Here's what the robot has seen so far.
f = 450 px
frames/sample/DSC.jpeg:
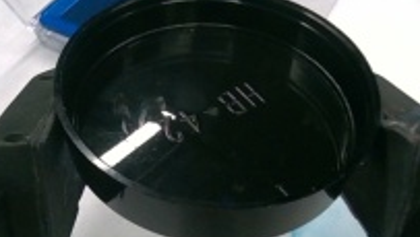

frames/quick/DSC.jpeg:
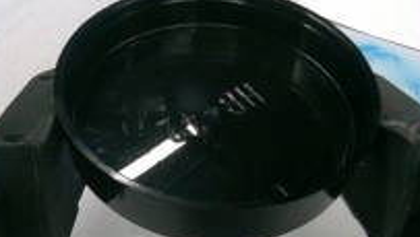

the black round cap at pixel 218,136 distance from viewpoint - 90 mm
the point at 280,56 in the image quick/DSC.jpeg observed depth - 108 mm
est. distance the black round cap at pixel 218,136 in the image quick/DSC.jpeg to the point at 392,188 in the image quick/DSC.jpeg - 33 mm
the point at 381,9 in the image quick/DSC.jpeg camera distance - 193 mm
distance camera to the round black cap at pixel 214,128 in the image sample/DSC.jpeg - 94 mm
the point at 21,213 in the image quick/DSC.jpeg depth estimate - 73 mm
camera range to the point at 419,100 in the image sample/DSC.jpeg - 184 mm
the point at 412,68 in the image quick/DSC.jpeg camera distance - 173 mm
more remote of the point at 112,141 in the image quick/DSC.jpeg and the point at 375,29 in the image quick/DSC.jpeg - the point at 375,29 in the image quick/DSC.jpeg
